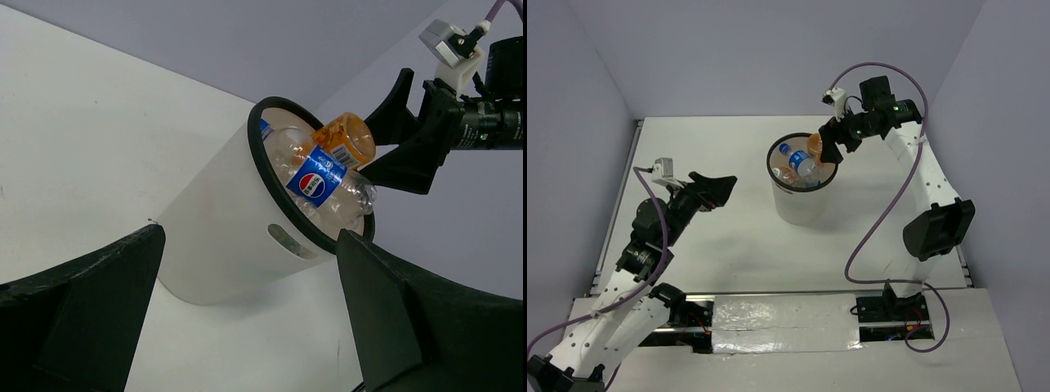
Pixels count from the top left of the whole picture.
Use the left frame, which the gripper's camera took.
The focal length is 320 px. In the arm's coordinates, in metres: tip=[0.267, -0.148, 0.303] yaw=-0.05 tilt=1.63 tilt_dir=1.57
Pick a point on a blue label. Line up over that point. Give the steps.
Blue label: pixel (323, 182)
Where the gripper would land: (51, 368)
Offset right in the picture ~ 0.124 m
Offset up in the picture ~ 0.151 m
Picture right, in the arm's axes = (cos(yaw), sin(yaw)) = (cos(-0.05), sin(-0.05)) = (0.999, -0.050)
Picture up, in the arm's axes = (-sin(yaw), cos(yaw)) = (0.050, 0.999)
Move = offset right * picture right + offset up * picture up = 0.124 * (0.999, -0.050) + 0.151 * (0.050, 0.999) = (0.131, 0.145) m
Target = tip + move = (0.267, -0.148) + (0.131, 0.145) = (0.398, -0.003) m
Distance to move = sqrt(0.131**2 + 0.145**2) = 0.195 m
Already lined up (within 0.02 m)? 0.195 >= 0.02, so no
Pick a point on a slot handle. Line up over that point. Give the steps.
Slot handle: pixel (288, 238)
Where the gripper would land: (51, 368)
Offset right in the picture ~ 0.102 m
Offset up in the picture ~ 0.087 m
Picture right, in the arm's axes = (cos(yaw), sin(yaw)) = (cos(-0.05), sin(-0.05)) = (0.999, -0.050)
Picture up, in the arm's axes = (-sin(yaw), cos(yaw)) = (0.050, 0.999)
Move = offset right * picture right + offset up * picture up = 0.102 * (0.999, -0.050) + 0.087 * (0.050, 0.999) = (0.106, 0.082) m
Target = tip + move = (0.267, -0.148) + (0.106, 0.082) = (0.373, -0.066) m
Distance to move = sqrt(0.106**2 + 0.082**2) = 0.134 m
Already lined up (within 0.02 m)? 0.134 >= 0.02, so no
